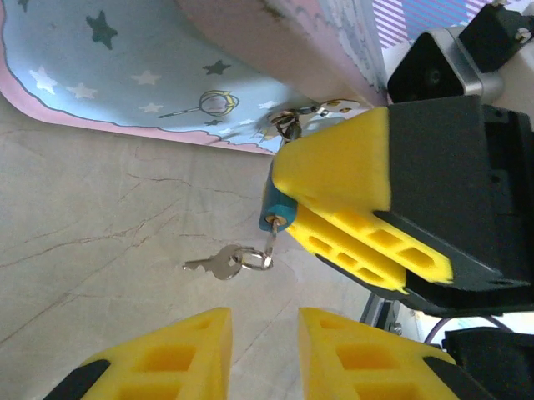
end effector line-up move for the padlock at <276, 213> (inches; count right and down as positive) = 0.2, -0.8
distance from camera to the padlock at <276, 213> (inches) = 4.4
